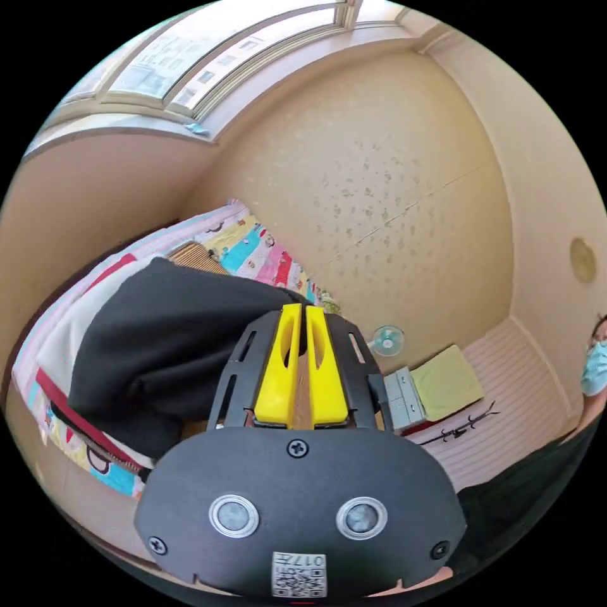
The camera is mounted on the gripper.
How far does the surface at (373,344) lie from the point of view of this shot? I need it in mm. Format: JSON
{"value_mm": 2431}
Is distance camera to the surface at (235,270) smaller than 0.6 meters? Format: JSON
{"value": false}
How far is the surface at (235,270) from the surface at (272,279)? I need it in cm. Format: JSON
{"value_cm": 35.7}
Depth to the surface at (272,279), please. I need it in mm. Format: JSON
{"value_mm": 1405}
